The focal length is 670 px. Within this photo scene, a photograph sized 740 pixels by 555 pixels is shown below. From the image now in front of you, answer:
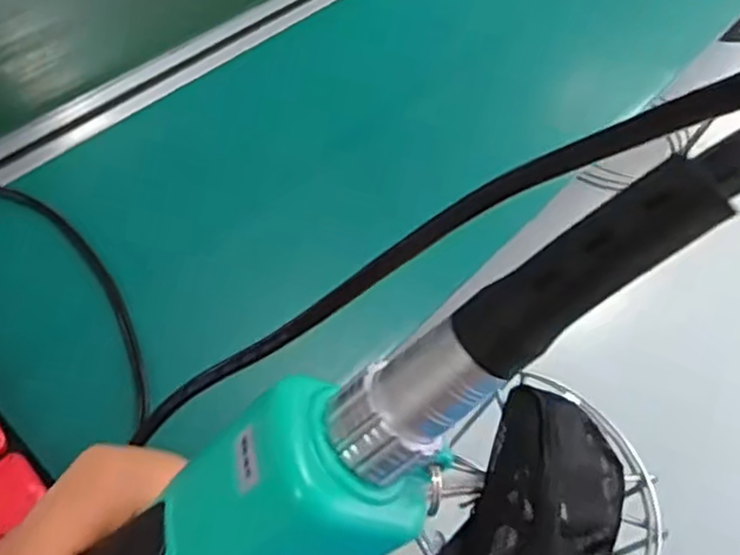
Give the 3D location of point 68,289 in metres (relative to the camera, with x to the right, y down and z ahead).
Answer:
(-0.228, 0.008, 0.473)

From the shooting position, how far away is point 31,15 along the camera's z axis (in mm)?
607

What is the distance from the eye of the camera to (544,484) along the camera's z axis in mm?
707

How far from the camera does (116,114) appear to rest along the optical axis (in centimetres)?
55.2

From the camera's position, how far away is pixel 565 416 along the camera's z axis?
781 mm

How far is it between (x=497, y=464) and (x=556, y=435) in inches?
2.88

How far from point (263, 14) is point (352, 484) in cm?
63.1

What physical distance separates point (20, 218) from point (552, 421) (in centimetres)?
57.0

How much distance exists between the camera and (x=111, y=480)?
5.82 inches

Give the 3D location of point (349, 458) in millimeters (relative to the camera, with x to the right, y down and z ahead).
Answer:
(-5, 30, 116)

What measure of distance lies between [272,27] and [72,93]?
0.207m

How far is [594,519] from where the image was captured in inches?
29.79

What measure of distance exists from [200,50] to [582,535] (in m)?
0.619

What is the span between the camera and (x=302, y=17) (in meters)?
0.654

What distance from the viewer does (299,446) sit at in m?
0.117

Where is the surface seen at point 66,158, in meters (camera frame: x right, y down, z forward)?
(-0.255, -0.100, 0.516)

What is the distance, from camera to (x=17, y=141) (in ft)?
1.661
